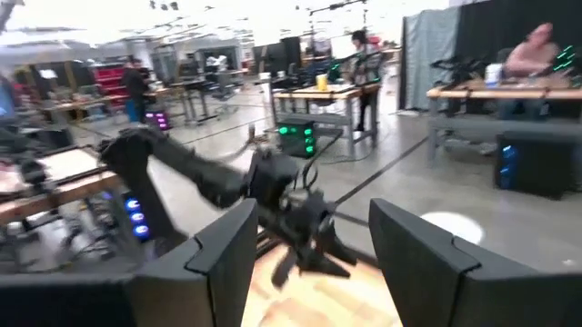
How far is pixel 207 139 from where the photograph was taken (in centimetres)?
513.6

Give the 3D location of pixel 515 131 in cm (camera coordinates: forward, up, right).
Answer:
(254.1, 25.9, 195.2)

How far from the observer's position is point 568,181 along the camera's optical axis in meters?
2.35

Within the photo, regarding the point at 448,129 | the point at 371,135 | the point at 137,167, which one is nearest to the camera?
the point at 137,167

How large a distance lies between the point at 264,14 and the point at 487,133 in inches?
167.54

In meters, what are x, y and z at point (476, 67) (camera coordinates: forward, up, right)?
(3.142, 1.001, 1.993)

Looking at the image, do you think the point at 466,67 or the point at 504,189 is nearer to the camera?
the point at 504,189

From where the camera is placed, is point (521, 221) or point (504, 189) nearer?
point (521, 221)

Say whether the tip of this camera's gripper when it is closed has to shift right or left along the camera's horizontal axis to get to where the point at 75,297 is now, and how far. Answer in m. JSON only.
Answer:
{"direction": "left", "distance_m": 0.036}

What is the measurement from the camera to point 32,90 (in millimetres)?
4684

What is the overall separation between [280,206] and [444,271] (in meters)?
0.43

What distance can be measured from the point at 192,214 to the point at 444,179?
2563mm

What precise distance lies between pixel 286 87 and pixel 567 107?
9.805 ft

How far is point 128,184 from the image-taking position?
59.3cm

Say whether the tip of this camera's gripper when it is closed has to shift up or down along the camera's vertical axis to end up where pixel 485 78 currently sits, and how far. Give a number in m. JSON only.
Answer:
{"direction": "up", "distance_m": 0.813}

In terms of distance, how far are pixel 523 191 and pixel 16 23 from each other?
265.09 inches

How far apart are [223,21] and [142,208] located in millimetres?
5899

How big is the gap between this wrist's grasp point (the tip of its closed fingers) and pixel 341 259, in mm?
426

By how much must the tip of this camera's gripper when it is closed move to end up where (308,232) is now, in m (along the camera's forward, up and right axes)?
(0.362, -0.096, 0.020)

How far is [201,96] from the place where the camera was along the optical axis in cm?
623.6

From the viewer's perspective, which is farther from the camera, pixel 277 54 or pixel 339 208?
pixel 277 54

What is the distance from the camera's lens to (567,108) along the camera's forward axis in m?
2.42

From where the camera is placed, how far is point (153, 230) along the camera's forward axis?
2.053 feet

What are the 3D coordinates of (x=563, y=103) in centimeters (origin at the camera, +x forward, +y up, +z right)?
(242.7, 47.9, 226.0)

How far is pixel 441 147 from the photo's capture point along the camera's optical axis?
358.9 cm

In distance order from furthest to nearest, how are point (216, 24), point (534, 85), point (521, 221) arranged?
point (216, 24), point (534, 85), point (521, 221)

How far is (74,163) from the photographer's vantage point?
191.7 cm
